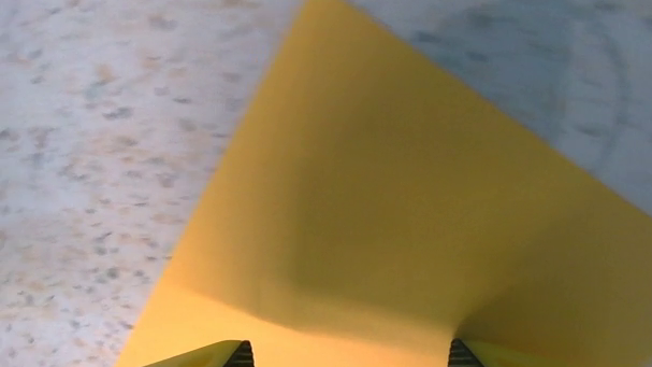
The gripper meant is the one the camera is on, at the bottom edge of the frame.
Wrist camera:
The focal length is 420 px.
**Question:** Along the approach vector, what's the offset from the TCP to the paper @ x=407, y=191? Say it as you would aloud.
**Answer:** One centimetre

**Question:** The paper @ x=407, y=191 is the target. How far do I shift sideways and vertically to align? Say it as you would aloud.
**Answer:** Right one centimetre, then up four centimetres

